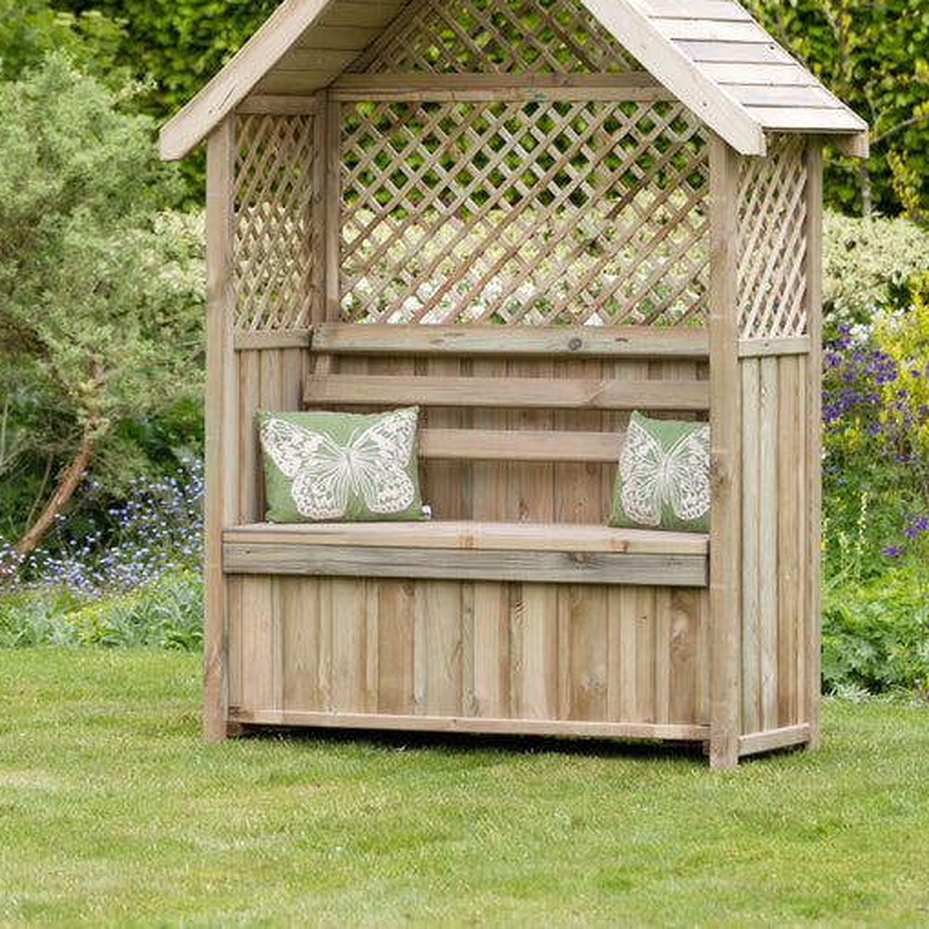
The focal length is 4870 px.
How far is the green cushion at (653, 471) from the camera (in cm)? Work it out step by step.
Endpoints: (659, 419), (659, 527)
True span ~ 27.8 cm
Apparent span = 527 - 419 = 108 px
Depth = focal length * true span / apparent span = 4870 * 27.8 / 108 = 1253.6 cm
